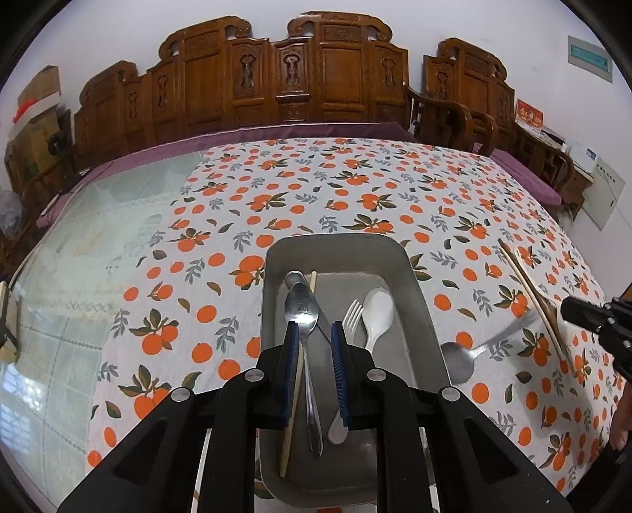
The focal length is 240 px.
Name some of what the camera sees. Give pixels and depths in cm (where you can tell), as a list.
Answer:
- grey metal tray (418, 292): 18.2 cm
- metal spoon (458, 361): 18.8 cm
- fork (353, 311): 21.1 cm
- chopstick (294, 399)
- white spoon (379, 311): 20.8 cm

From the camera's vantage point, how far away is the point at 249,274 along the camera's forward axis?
258 mm

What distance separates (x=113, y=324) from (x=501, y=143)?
185.9 centimetres

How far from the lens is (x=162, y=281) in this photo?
249 mm

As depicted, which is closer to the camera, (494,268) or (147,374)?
(147,374)

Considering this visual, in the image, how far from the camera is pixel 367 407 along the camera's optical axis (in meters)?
0.068

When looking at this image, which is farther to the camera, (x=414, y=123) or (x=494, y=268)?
(x=414, y=123)

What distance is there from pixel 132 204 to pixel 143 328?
1.065ft

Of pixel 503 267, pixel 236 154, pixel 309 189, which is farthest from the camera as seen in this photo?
pixel 236 154

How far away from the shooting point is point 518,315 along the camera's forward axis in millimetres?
215

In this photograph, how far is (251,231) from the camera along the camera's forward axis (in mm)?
306

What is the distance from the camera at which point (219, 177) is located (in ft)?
1.367

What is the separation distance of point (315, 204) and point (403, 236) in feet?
0.434

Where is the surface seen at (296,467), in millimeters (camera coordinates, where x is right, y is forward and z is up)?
(-14, 134, -146)

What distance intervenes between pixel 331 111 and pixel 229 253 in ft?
3.512

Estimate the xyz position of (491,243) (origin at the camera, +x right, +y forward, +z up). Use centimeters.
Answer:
(27.0, 29.9, 3.9)

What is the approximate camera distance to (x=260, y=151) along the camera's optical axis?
49.3cm

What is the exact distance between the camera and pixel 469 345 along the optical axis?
0.648 feet
